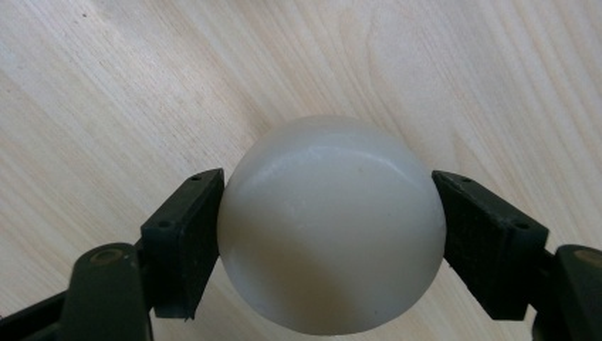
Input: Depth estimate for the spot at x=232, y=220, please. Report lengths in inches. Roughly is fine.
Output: 3 in.
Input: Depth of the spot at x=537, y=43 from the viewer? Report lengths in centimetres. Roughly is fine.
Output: 14 cm.
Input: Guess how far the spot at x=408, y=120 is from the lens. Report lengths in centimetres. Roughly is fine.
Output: 15 cm.
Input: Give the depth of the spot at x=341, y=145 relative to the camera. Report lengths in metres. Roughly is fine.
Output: 0.07 m.
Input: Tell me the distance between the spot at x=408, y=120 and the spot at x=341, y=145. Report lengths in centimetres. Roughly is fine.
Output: 9 cm.
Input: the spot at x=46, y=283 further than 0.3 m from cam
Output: No.
